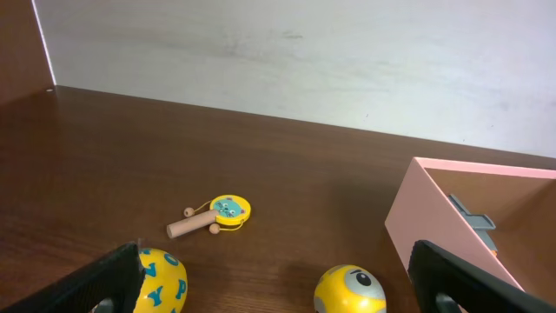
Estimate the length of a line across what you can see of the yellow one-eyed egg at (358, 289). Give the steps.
Real size ≈ 5.3 cm
Edges: (315, 289), (382, 289)
Size in the image = 382 − 315 = 67 px
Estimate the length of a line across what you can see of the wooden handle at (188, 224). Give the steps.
Real size ≈ 5.7 cm
Edges: (168, 232), (218, 214)
Size in the image = √((218 − 168)² + (232 − 214)²) = 53 px
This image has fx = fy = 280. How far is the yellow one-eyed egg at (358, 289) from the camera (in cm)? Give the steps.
Distance from the camera = focal length × real size / size in the image = 280 × 5.3 / 67 = 22.1 cm
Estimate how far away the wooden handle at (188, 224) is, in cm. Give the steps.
Distance from the camera = focal length × real size / size in the image = 280 × 5.7 / 53 = 30.1 cm
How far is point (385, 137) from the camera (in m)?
0.603
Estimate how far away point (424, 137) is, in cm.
62.0
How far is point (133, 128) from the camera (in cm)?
50.8
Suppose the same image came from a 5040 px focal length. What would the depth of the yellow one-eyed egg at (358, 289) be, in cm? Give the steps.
Distance from the camera = focal length × real size / size in the image = 5040 × 5.3 / 67 = 398.7 cm
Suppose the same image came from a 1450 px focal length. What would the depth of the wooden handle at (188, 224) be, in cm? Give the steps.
Distance from the camera = focal length × real size / size in the image = 1450 × 5.7 / 53 = 155.9 cm
